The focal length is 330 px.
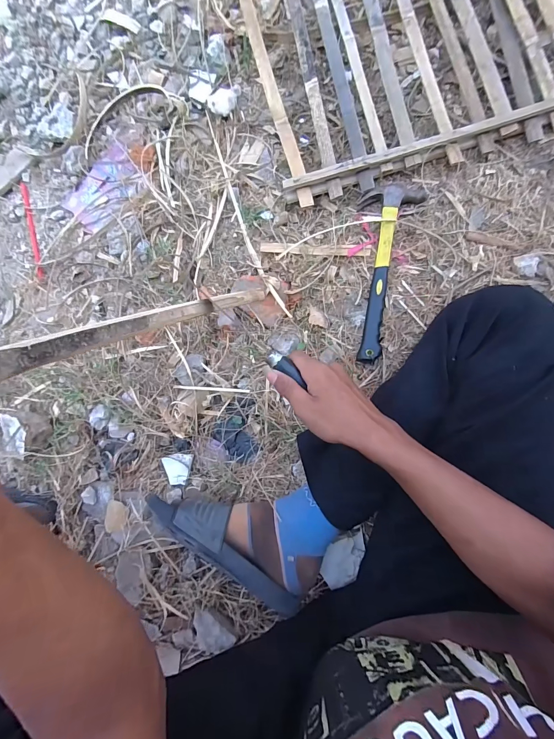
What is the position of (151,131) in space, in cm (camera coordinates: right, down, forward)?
(-22.4, -42.4, 58.8)

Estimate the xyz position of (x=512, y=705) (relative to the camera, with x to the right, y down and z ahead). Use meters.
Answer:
(0.145, 0.207, 0.203)

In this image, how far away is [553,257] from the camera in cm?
45.7

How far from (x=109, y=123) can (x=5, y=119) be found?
0.223m

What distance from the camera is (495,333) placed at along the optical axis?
1.149 ft

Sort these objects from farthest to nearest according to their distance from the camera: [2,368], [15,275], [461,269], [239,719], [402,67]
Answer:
[15,275] > [402,67] > [461,269] > [239,719] > [2,368]

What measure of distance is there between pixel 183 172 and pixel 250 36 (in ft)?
0.765

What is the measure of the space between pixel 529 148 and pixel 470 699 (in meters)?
0.639

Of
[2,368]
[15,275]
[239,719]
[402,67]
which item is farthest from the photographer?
[15,275]

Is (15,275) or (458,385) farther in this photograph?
(15,275)

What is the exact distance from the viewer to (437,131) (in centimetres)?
49.4

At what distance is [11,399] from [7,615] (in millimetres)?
527

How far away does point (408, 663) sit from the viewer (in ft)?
0.821

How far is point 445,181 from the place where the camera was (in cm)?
49.3

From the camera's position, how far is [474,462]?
1.132 feet

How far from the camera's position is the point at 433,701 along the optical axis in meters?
0.211

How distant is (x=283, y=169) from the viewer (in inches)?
21.23

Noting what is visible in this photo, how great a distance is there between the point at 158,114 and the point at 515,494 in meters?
0.791

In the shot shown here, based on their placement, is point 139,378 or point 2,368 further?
point 139,378

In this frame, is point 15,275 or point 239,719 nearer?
point 239,719

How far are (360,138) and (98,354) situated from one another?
542 mm

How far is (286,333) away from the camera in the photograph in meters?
0.508

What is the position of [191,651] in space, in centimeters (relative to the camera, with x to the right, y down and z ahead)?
(-13.3, 44.0, 51.4)
